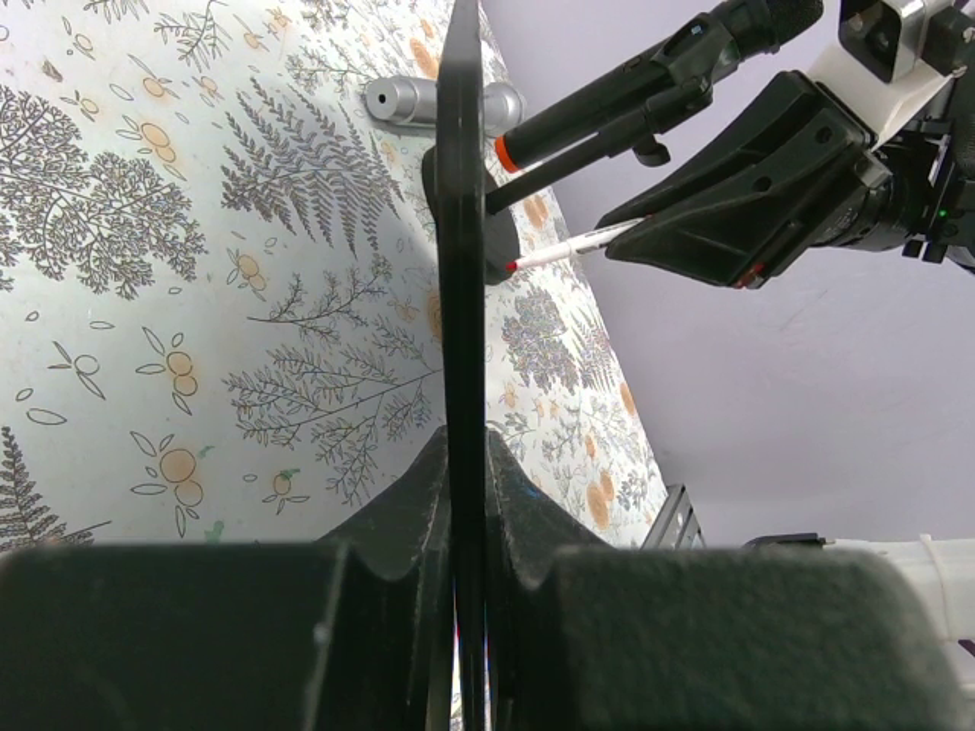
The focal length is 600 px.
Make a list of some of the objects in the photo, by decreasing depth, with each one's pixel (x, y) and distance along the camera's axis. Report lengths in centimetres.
black microphone: [753, 28]; 38.9 cm
silver metal cylinder: [392, 99]; 38.3 cm

